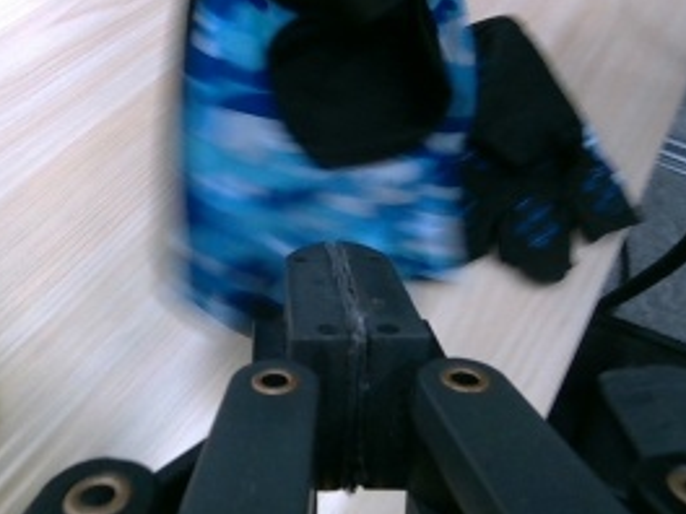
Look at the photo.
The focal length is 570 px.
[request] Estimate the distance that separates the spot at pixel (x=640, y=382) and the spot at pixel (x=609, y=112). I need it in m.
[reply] approx. 0.115 m
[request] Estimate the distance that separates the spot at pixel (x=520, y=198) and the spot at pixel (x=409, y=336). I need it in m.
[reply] approx. 0.132 m
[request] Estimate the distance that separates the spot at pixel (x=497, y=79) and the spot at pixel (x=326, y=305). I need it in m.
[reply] approx. 0.160 m
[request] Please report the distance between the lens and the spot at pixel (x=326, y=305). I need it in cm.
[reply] approx. 8.9 cm
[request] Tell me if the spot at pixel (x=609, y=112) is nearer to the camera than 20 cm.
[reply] no
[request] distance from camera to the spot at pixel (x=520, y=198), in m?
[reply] approx. 0.198 m
